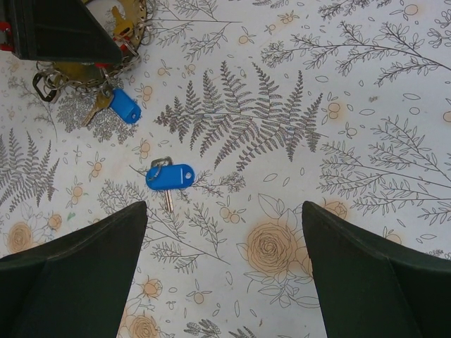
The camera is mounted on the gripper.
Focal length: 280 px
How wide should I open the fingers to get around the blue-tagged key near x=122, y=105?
About 2.2 cm, judging by the image.

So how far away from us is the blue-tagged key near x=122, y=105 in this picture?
Maybe 28.9 cm.

